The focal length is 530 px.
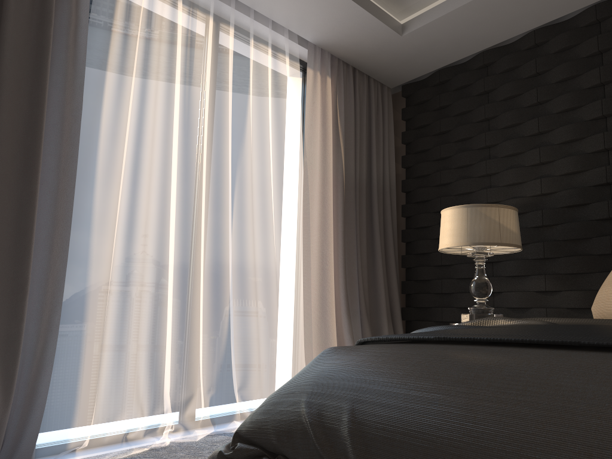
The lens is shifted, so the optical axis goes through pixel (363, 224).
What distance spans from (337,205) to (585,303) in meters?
1.69

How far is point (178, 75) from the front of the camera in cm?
279

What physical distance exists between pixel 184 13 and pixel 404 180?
6.49 ft

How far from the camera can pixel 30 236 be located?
2.06m

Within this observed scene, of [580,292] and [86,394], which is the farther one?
[580,292]

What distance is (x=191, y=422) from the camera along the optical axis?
8.73 ft

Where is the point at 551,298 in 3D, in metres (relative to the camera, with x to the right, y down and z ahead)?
(1.13, 0.45, 3.16)

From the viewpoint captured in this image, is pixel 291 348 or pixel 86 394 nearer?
pixel 86 394

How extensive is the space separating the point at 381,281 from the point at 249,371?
1.20 m

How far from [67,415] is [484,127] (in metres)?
2.96

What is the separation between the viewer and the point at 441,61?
3906 millimetres

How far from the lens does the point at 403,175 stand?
4.29m

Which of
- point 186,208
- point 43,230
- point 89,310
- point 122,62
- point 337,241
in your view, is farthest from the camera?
point 337,241

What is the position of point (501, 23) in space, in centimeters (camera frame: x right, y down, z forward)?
(88, -129, 337)

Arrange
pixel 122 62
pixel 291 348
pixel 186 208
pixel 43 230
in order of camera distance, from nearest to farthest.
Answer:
pixel 43 230 < pixel 122 62 < pixel 186 208 < pixel 291 348

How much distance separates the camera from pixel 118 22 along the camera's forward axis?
103 inches

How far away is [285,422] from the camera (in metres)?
1.27

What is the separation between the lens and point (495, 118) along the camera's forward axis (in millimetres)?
3611

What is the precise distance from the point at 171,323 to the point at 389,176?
213 cm

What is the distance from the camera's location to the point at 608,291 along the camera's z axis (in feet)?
6.08

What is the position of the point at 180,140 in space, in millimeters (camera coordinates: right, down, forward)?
(-996, -458, 2863)

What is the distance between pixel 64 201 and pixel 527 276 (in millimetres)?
2560

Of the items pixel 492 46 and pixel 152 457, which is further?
pixel 492 46
